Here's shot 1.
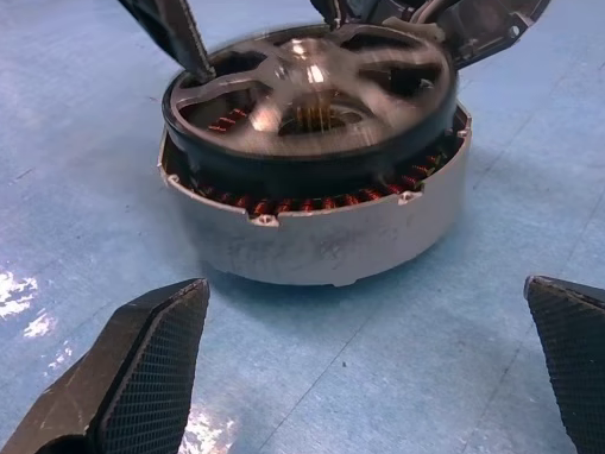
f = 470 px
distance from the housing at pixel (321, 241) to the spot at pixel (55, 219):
0.126 m
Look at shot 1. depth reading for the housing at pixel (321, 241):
0.117 m
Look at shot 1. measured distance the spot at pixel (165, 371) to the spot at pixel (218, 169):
0.060 m
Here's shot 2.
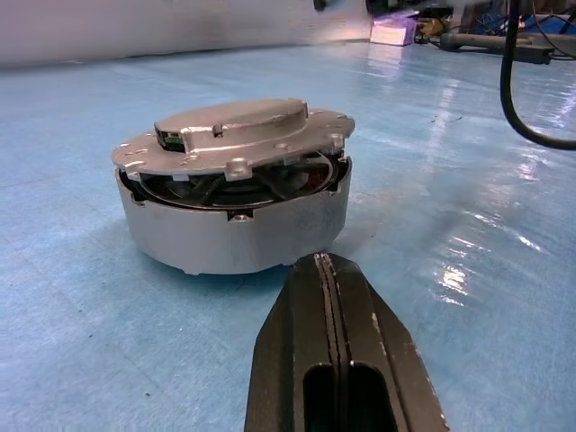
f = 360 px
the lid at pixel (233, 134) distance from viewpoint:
0.106 m
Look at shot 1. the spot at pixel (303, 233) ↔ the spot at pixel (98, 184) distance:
0.126 m
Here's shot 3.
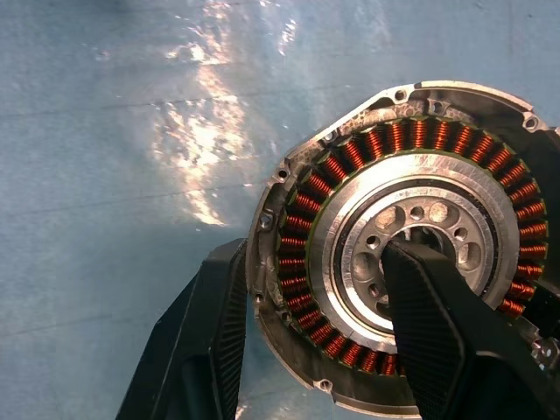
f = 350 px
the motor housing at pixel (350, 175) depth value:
0.100 m
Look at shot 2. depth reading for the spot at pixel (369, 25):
0.908 m
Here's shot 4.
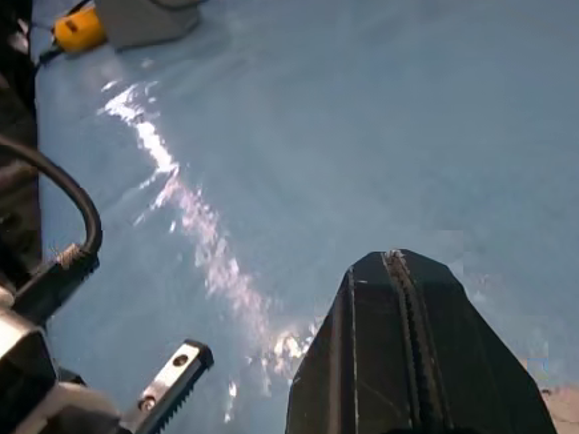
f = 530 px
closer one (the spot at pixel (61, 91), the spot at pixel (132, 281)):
The spot at pixel (132, 281)
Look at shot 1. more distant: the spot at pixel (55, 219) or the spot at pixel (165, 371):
The spot at pixel (55, 219)
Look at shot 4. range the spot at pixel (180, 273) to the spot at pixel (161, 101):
0.276 m
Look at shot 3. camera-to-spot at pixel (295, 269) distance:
0.107 m
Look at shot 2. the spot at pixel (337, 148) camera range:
0.109 m
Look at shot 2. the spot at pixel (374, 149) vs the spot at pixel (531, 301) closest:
The spot at pixel (531, 301)
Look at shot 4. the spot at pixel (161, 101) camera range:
0.547 m
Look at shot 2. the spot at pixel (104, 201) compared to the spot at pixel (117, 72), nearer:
The spot at pixel (104, 201)
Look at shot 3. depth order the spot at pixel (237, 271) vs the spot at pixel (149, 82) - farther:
The spot at pixel (149, 82)
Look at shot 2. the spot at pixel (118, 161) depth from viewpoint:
0.111 m
